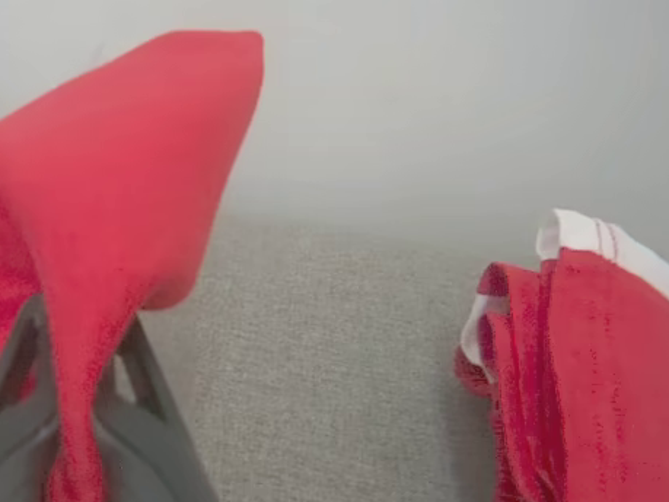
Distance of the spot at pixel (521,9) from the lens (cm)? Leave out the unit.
41
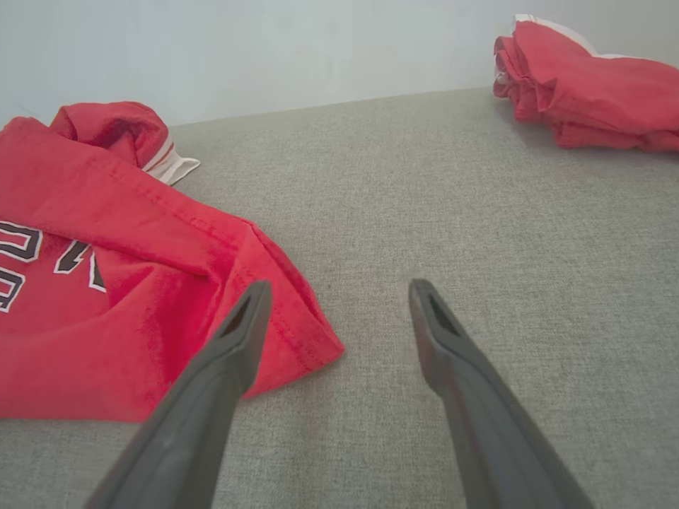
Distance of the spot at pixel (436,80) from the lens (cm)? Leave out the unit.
51
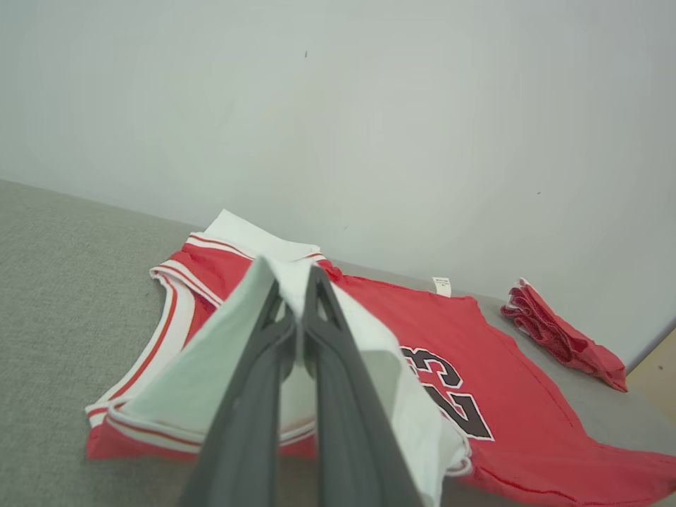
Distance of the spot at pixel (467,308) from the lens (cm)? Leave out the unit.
48
